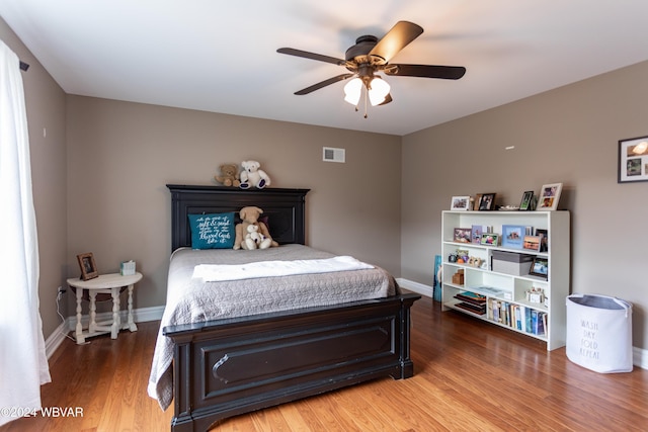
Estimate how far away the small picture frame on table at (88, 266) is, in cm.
303.9
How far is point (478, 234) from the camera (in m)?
3.682
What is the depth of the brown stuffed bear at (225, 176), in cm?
374.2
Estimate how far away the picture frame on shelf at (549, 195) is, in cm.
295.5
